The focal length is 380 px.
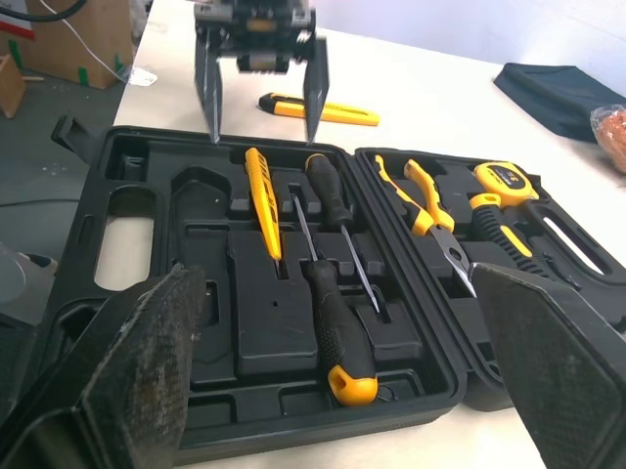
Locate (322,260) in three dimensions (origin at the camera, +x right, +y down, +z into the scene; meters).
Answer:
(0.006, 0.016, 0.228)

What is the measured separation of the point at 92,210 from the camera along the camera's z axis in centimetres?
21.3

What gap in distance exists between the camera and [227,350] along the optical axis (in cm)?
18.2

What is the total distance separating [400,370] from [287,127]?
281 millimetres

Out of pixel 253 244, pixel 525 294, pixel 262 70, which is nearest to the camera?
pixel 525 294

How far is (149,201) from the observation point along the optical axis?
0.800 feet

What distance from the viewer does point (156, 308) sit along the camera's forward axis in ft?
0.224

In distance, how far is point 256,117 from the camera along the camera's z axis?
1.305 ft

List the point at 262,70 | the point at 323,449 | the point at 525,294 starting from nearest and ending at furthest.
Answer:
the point at 525,294, the point at 323,449, the point at 262,70

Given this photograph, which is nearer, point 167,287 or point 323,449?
point 167,287

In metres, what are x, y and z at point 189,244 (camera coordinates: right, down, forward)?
(-0.074, 0.007, 0.229)

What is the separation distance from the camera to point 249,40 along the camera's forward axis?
25.6 centimetres

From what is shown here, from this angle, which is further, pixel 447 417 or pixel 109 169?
pixel 109 169

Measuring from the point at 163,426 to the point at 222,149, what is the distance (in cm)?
25.3

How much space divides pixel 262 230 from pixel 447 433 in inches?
5.92

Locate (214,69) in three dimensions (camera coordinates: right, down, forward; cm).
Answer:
(-6.5, -10.8, 25.2)

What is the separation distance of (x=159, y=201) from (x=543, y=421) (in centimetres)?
22.5

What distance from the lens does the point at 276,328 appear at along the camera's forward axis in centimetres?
18.8

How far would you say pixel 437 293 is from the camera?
0.226 meters

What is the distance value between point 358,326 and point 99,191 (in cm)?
16.9

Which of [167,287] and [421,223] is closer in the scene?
[167,287]

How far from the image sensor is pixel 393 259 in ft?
0.795

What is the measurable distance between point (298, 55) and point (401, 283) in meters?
0.179
